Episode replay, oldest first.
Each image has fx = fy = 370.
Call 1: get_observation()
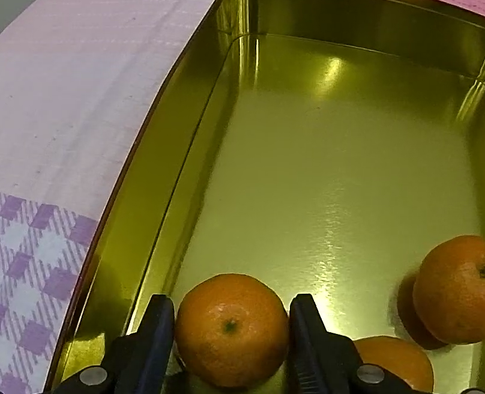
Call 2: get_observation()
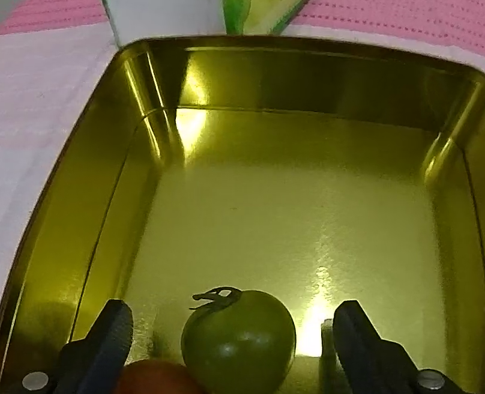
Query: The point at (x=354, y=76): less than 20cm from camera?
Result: Yes
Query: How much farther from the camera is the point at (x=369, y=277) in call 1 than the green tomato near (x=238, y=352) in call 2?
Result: 4.0cm
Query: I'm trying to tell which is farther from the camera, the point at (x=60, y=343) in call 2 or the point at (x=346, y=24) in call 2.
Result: The point at (x=346, y=24) in call 2
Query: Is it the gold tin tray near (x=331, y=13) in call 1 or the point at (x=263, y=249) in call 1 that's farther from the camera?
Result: The gold tin tray near (x=331, y=13) in call 1
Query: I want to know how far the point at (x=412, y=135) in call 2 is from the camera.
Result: Approx. 17.6cm
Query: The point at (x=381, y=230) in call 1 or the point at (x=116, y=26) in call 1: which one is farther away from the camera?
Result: The point at (x=116, y=26) in call 1
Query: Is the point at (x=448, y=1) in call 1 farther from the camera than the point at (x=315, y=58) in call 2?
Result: Yes
